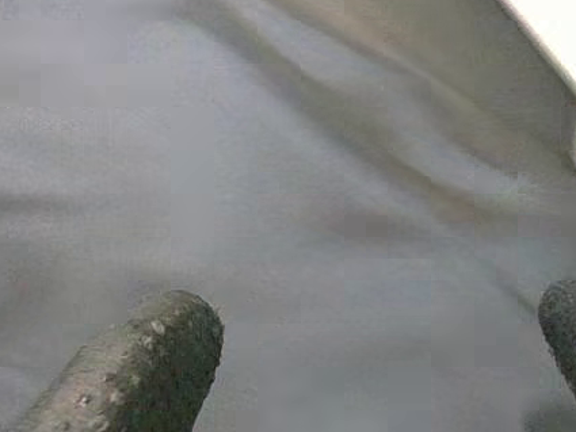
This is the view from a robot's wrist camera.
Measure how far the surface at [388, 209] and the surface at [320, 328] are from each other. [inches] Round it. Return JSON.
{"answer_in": 2}

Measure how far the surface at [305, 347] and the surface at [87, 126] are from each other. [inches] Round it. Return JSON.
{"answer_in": 7}

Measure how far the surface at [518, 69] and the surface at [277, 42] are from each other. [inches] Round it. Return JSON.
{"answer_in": 5}

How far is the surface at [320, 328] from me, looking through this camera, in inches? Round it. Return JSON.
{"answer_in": 7}

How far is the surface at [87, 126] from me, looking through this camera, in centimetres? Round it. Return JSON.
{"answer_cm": 29}

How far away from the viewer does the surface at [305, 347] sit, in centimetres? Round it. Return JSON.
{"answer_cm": 17}

